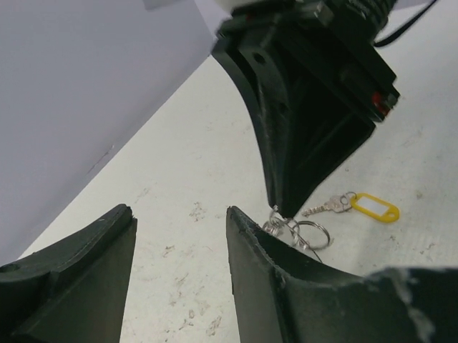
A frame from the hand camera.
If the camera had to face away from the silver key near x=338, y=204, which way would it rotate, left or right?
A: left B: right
A

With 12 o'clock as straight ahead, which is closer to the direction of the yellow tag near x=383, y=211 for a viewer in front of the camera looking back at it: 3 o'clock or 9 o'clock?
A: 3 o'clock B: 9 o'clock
B

